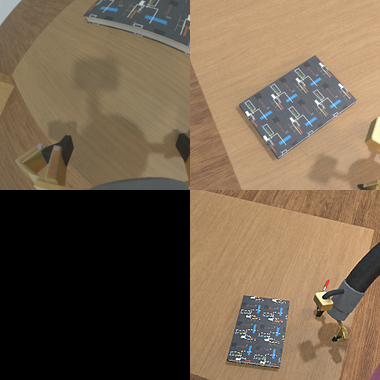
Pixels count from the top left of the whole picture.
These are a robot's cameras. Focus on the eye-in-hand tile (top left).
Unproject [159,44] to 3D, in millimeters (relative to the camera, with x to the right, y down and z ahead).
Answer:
(73, -60, 124)

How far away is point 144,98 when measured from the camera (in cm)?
11.8

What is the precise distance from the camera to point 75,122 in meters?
0.14

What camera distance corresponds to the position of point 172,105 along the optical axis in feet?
0.35

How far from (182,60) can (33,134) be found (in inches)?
52.92

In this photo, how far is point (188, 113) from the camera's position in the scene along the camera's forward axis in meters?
0.10

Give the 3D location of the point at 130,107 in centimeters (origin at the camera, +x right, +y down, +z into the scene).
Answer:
(3.5, 1.3, 12.2)

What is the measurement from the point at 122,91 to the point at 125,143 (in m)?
0.05

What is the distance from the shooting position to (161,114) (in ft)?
0.36

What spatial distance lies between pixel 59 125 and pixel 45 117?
0.090 feet

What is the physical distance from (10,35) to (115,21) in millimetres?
2850

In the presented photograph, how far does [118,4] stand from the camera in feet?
0.46

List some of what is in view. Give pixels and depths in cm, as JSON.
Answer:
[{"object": "book", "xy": [177, 26], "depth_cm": 10.4}]

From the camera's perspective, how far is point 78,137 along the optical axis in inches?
5.35

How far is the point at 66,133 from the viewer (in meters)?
0.14

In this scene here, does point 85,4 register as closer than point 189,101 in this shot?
No
